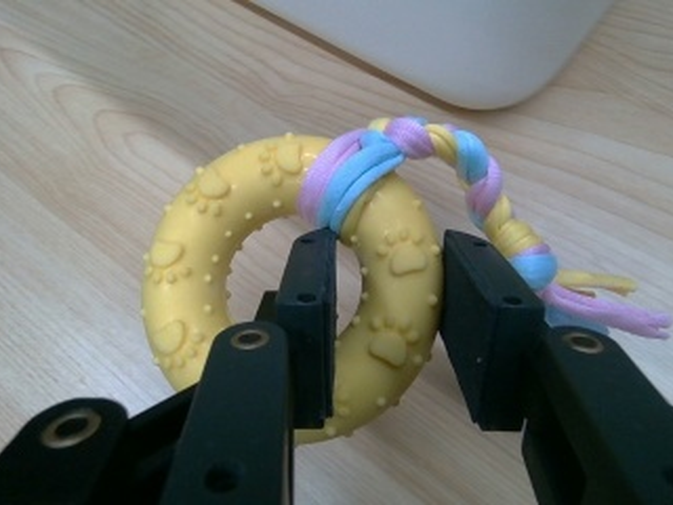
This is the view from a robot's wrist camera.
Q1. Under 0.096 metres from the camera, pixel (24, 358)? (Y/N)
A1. N

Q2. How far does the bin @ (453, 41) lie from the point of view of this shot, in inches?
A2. roughly 7 inches

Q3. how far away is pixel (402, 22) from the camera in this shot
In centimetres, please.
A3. roughly 17 centimetres

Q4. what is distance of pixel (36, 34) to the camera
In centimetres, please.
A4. roughly 24 centimetres

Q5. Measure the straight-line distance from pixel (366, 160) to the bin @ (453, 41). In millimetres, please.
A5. roughly 96 millimetres

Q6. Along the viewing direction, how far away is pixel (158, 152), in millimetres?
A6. roughly 204 millimetres

